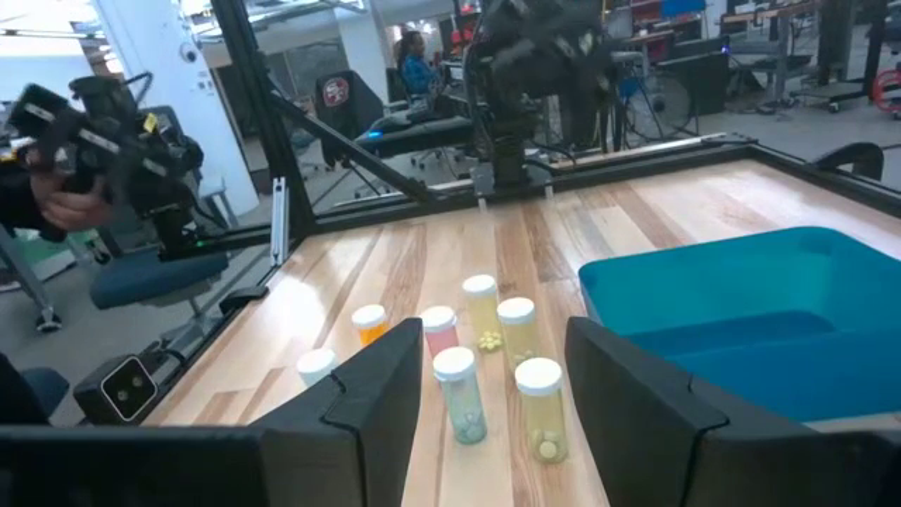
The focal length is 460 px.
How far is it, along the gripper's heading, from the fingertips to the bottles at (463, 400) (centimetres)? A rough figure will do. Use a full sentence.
The forward offset of the bottles at (463, 400) from the gripper's fingertips along the approach axis is 14 cm.
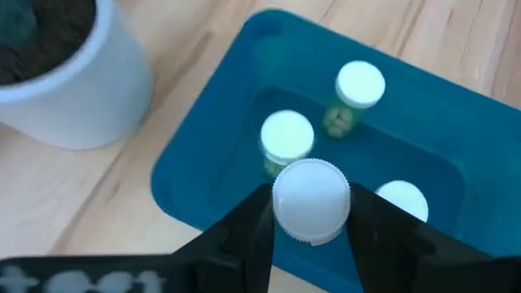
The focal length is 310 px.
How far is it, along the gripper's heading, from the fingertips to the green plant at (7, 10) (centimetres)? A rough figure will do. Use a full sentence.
The forward offset of the green plant at (7, 10) from the gripper's fingertips along the approach axis is 6 cm.
